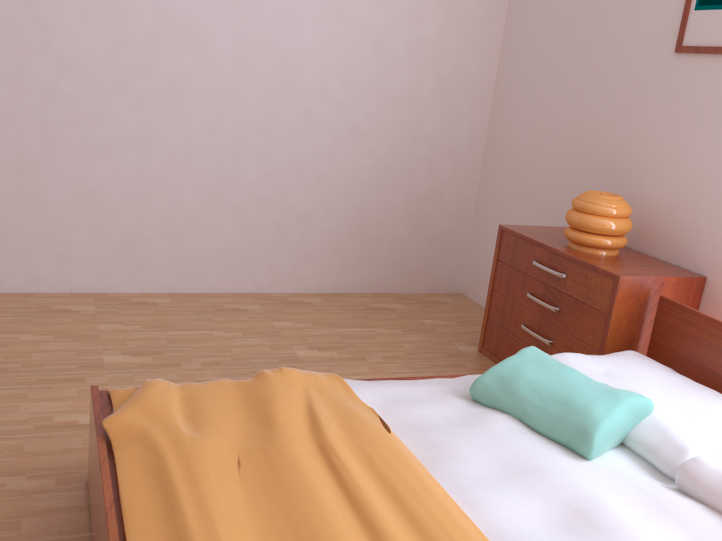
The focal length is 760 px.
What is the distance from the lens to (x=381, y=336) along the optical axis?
3.66 metres

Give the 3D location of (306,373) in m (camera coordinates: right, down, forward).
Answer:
(-0.16, 0.31, 2.27)

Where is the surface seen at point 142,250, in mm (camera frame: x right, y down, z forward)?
(-1106, -101, 3783)

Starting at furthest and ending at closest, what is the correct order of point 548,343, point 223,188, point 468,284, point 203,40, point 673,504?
point 468,284, point 223,188, point 203,40, point 548,343, point 673,504

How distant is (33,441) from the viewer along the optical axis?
7.66 ft

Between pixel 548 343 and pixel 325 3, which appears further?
pixel 325 3

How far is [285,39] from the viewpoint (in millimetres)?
3750

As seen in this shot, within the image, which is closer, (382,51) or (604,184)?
(604,184)

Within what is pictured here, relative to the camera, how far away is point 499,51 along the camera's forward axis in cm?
421

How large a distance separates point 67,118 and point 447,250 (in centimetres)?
220

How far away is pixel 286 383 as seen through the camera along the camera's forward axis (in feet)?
7.10

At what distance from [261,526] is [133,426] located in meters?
0.49

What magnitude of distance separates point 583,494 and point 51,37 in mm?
2930

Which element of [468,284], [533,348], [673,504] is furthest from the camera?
[468,284]

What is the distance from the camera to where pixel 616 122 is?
337 centimetres

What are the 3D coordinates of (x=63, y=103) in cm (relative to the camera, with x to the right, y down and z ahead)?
(-138, -78, 345)

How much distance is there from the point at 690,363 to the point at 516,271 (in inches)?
34.9

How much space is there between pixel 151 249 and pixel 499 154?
1954mm

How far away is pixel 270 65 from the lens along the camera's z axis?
3.76m

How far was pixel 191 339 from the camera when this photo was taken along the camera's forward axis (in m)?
3.31

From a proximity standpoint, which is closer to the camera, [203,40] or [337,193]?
[203,40]

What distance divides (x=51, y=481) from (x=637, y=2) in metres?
2.93

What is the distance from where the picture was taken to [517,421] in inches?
85.0
